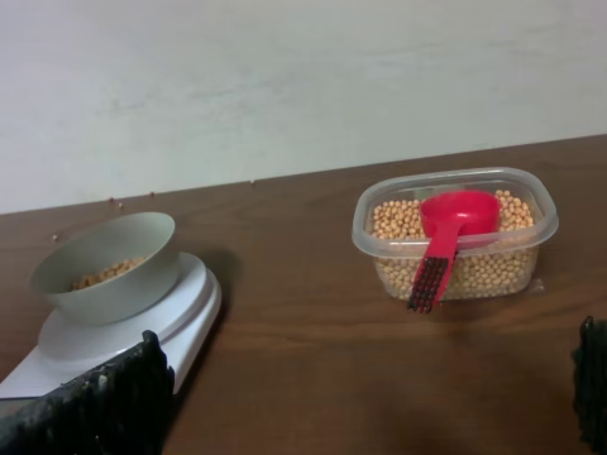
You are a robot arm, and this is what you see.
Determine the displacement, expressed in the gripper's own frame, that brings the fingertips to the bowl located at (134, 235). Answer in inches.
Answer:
8.9 in left; 4.1 in down; 11.3 in forward
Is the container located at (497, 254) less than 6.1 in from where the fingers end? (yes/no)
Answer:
No
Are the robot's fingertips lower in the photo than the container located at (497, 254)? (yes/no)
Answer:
Yes
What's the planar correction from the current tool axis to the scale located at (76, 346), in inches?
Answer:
8.9 in left; 5.9 in down
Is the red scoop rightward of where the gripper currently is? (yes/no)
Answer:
Yes
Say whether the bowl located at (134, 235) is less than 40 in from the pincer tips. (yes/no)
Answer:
Yes
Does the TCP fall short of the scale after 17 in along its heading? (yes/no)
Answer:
No
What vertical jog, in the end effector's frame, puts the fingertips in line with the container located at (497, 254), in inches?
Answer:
3.0 in down
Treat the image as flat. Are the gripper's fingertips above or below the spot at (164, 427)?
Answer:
Above
